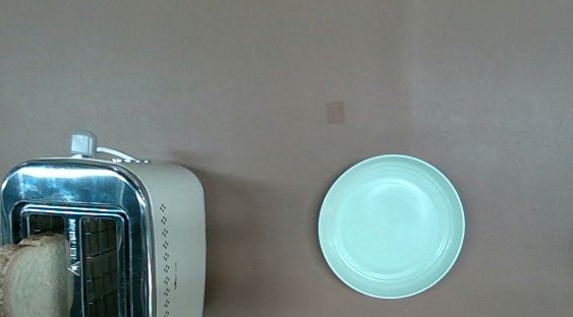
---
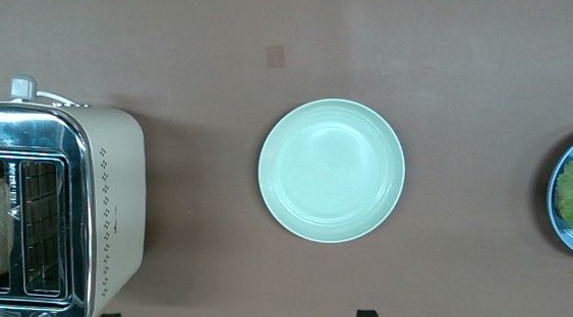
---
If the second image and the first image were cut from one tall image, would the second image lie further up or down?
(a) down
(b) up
(a)
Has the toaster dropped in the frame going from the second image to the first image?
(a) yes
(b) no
(a)
